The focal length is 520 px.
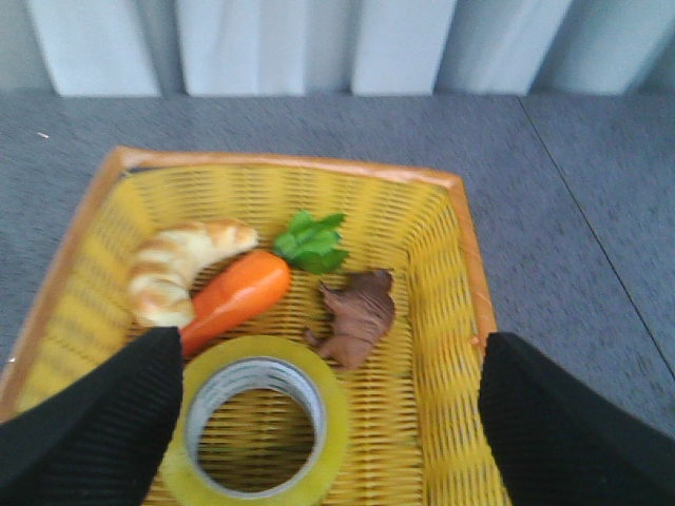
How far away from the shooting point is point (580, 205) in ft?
1.718

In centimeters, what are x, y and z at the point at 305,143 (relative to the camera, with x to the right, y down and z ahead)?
(-3.0, -10.0, 53.5)

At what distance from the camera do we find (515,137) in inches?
22.70

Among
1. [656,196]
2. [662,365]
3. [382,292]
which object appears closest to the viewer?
[382,292]

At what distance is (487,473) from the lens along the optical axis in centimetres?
30.5

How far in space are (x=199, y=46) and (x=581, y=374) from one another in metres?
0.452

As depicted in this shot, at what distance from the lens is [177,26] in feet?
1.654

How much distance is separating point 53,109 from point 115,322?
0.919 feet

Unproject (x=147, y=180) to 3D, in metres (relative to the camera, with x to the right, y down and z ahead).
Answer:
(-0.147, -0.047, 0.409)

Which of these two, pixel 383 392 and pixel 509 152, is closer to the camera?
pixel 383 392

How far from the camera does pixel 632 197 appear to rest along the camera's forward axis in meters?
0.539

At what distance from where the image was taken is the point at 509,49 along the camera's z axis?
1.859 ft

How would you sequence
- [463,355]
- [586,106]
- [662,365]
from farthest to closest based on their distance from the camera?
[586,106]
[662,365]
[463,355]

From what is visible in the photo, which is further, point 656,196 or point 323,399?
point 656,196

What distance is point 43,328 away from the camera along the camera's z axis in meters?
0.312

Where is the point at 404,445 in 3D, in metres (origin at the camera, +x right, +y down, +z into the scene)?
(0.048, 0.139, 0.354)

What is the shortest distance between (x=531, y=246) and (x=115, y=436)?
0.457m

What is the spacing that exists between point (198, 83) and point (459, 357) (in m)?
0.387

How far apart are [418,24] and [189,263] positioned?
0.335 metres

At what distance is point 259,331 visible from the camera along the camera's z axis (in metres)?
0.392

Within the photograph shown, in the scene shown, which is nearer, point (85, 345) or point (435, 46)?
point (85, 345)

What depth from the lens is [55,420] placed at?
7.5 centimetres

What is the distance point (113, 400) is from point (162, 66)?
0.527 m
